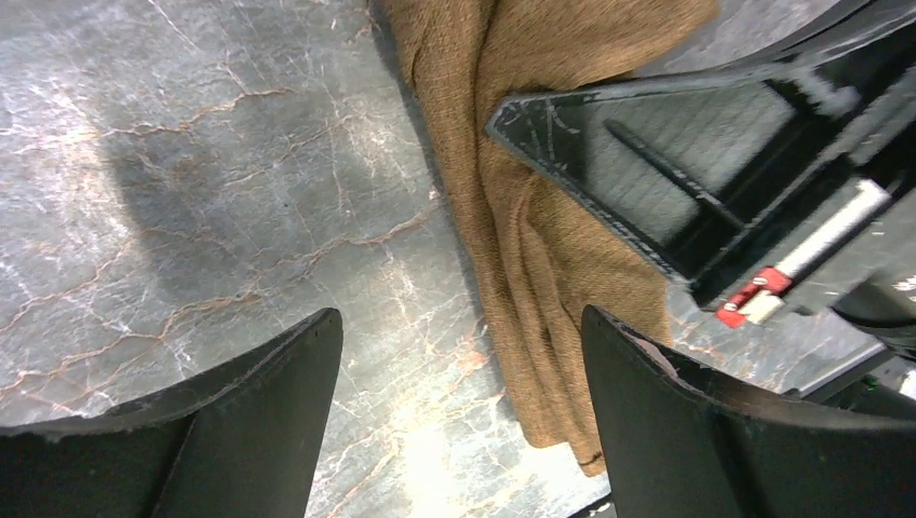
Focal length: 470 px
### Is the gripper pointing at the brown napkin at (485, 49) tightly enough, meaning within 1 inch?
No.

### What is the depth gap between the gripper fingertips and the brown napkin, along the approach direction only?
The brown napkin is 2.5 inches ahead.

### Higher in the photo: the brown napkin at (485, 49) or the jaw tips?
In the photo, the brown napkin at (485, 49) appears higher than the jaw tips.

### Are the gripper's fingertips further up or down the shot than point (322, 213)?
The gripper's fingertips are further down in the shot.

